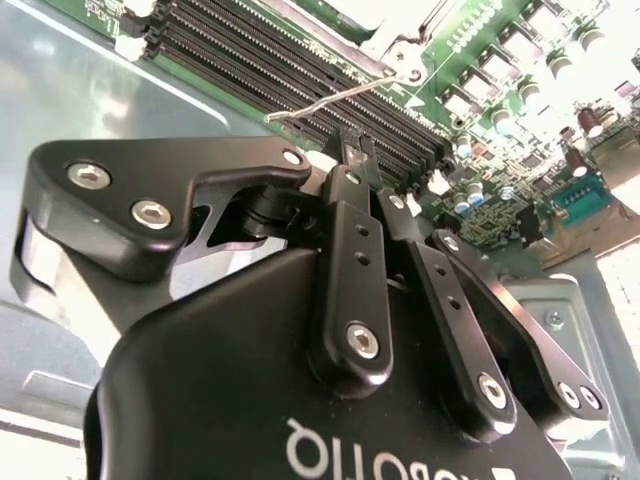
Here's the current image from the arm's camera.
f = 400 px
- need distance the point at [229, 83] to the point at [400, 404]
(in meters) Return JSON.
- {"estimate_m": 0.162}
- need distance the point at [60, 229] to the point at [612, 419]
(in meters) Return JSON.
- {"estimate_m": 0.191}
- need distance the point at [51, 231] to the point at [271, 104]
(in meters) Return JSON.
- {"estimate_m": 0.136}
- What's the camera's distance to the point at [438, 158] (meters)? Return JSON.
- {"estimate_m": 0.190}
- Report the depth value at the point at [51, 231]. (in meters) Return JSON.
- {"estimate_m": 0.072}
